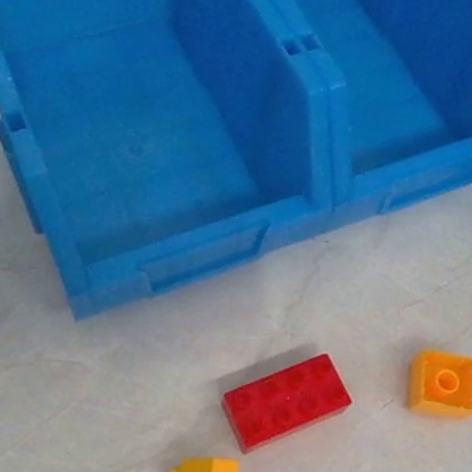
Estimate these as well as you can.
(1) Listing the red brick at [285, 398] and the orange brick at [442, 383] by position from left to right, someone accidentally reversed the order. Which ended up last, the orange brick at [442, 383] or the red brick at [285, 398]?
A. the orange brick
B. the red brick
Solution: B. the red brick
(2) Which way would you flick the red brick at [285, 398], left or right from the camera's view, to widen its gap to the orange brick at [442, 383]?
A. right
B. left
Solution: B. left
